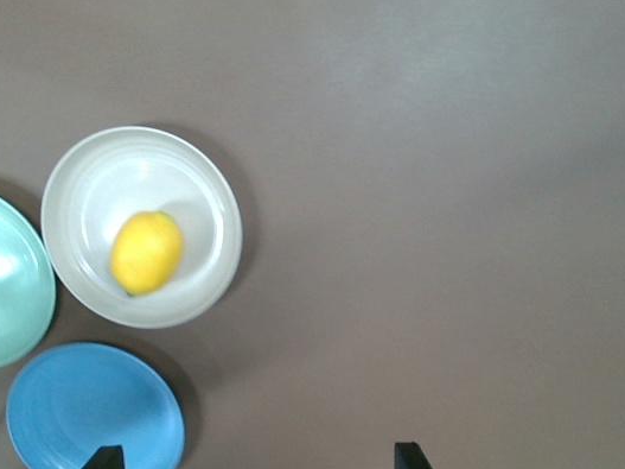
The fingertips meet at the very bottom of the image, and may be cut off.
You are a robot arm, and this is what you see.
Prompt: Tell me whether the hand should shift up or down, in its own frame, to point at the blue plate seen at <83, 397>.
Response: Down.

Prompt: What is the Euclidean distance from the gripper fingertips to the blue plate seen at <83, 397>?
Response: 42.3 cm.

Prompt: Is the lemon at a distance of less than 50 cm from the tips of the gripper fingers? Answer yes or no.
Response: Yes.

